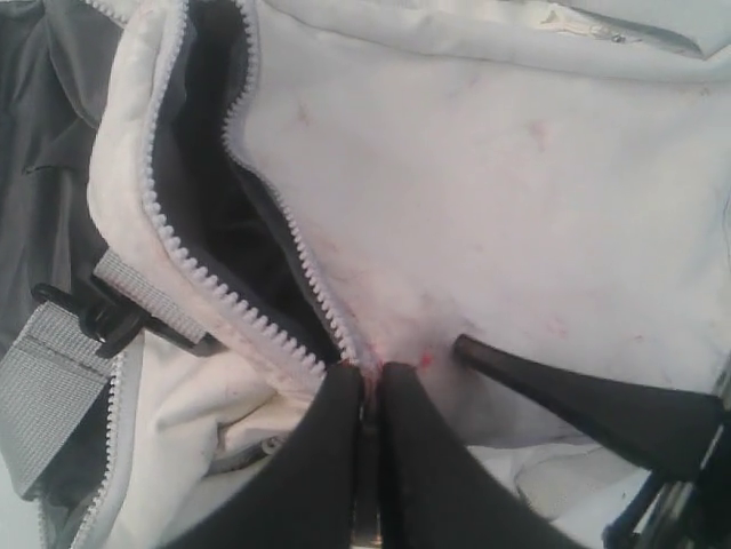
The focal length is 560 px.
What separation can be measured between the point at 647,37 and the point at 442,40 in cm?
17.0

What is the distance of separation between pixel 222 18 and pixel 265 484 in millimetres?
202

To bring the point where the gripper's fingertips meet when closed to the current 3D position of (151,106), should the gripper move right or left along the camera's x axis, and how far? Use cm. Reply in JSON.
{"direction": "left", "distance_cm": 7.4}

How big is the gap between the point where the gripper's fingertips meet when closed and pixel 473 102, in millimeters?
215

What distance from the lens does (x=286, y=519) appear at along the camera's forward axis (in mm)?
64

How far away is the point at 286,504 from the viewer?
0.068 metres

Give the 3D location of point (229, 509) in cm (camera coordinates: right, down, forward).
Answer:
(-1.6, 3.0, 6.7)

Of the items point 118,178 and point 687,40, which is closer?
point 118,178

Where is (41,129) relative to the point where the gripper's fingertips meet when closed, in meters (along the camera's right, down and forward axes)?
(-0.187, -0.101, 0.208)

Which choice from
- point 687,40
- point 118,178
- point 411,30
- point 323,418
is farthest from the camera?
point 687,40

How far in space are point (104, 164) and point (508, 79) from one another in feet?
0.695

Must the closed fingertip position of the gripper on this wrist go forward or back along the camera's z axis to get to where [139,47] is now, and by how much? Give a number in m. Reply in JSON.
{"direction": "forward", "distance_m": 0.080}

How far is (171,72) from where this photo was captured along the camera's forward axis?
199mm

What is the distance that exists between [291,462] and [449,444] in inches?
0.94

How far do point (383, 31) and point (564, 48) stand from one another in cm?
12.9

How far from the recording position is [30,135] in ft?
1.076

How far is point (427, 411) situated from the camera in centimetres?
9.5

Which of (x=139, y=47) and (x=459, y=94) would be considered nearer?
(x=139, y=47)

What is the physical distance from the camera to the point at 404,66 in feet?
0.907

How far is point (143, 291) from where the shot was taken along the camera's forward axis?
0.665 ft

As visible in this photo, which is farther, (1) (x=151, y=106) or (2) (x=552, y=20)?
(2) (x=552, y=20)

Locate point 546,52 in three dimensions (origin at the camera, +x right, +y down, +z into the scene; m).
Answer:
(0.105, -0.113, 0.324)

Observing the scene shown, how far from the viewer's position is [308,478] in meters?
0.074

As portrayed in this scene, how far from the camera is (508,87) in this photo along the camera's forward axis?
0.307 meters

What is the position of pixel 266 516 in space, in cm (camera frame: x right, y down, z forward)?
(-1.1, 3.1, 6.5)

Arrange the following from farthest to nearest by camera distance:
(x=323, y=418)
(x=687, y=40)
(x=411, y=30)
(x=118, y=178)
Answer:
(x=687, y=40), (x=411, y=30), (x=118, y=178), (x=323, y=418)

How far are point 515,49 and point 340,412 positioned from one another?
273 mm
